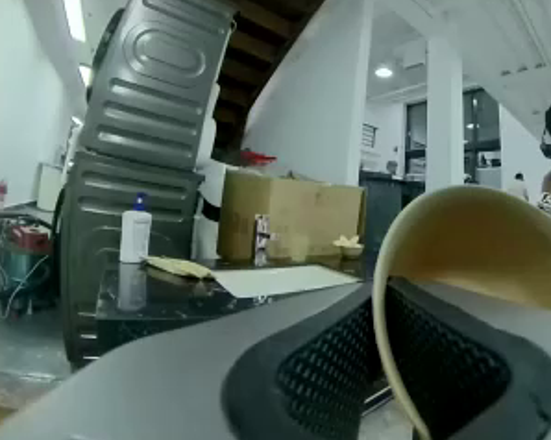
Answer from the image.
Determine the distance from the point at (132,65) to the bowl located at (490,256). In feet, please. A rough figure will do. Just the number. 4
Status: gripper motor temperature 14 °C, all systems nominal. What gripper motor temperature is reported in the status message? The reported gripper motor temperature is 14 °C.
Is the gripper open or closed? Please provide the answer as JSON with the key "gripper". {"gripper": "closed"}
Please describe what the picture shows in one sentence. The picture shows a gripper with black mesh-like fingers holding a tan, curved object by its rim, in front of a dark, glossy table bearing a white bottle, a cardboard box and several smaller items, with large grey ribbed panels and a staircase behind.
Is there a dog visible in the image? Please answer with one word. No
